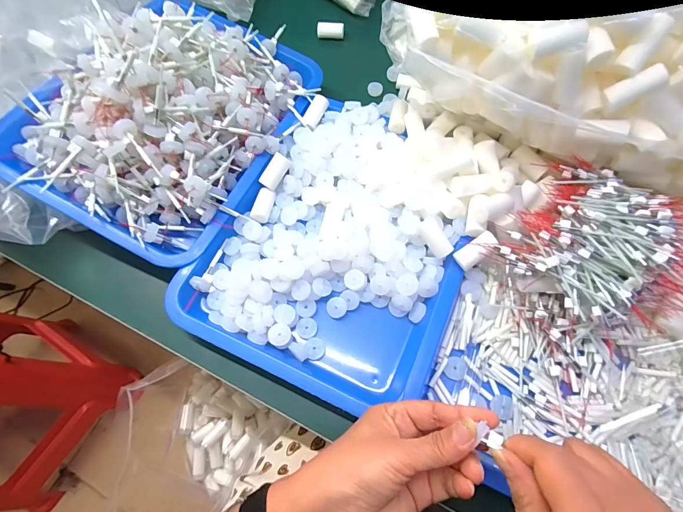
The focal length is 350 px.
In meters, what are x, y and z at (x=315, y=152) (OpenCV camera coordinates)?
(-0.031, -0.122, 0.412)

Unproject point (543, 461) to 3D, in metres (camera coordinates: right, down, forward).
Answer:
(0.114, 0.116, 0.198)

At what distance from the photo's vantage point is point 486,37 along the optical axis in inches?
11.62

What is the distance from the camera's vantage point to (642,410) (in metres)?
0.30

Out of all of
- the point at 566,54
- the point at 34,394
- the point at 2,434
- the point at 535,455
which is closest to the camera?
the point at 535,455

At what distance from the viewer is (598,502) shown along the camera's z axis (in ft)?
0.59

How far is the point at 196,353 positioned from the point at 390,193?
26.3 cm

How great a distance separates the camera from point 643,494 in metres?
0.19

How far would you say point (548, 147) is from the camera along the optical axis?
0.36m

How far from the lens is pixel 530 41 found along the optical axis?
0.943 ft

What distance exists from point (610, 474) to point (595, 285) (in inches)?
6.37

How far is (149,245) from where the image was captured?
36.0 cm

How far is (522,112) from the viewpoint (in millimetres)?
329

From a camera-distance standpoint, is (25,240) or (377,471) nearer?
(377,471)

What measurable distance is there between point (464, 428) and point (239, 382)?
21.6cm

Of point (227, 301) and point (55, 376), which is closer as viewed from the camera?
point (227, 301)

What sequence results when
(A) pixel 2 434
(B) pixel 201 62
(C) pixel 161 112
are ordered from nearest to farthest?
(C) pixel 161 112
(B) pixel 201 62
(A) pixel 2 434

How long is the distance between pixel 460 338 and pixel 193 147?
1.084ft

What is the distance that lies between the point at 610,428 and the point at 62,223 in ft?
1.93

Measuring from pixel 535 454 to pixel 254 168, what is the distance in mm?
362

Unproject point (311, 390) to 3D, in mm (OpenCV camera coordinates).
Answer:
(-27, 119, 309)

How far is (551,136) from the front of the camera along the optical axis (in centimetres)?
34.2

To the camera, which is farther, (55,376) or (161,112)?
(55,376)
